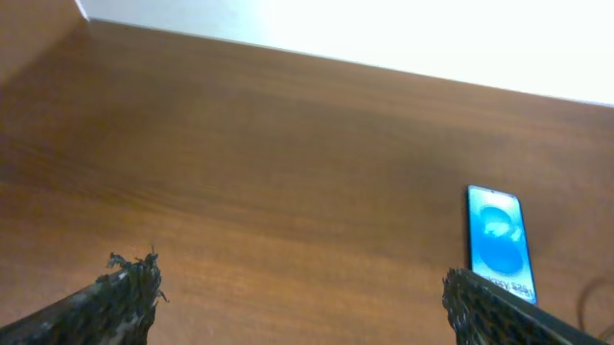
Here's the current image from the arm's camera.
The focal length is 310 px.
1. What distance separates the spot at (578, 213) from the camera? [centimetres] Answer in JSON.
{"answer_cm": 46.2}
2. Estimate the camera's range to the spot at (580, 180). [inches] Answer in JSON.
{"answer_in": 19.8}
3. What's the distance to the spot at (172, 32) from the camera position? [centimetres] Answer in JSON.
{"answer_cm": 66.6}
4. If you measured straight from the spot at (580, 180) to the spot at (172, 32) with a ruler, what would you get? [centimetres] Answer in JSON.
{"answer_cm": 82.0}
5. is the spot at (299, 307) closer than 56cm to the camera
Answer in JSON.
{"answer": true}
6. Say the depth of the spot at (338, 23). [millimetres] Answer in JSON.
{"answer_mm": 594}
